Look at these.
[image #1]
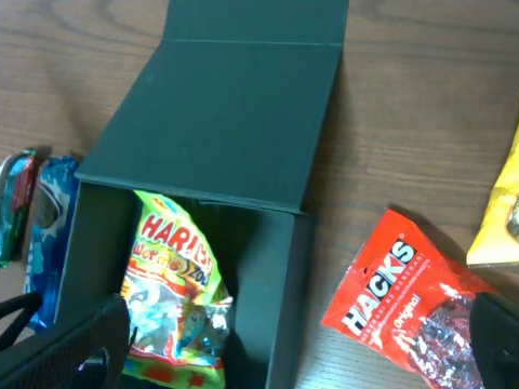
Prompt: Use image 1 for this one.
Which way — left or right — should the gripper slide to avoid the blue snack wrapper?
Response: right

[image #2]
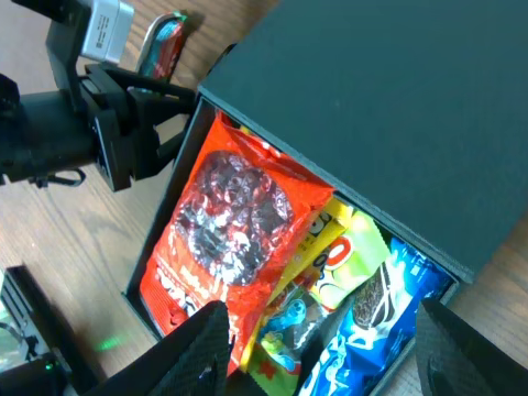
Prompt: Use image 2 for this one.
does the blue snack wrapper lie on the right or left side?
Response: right

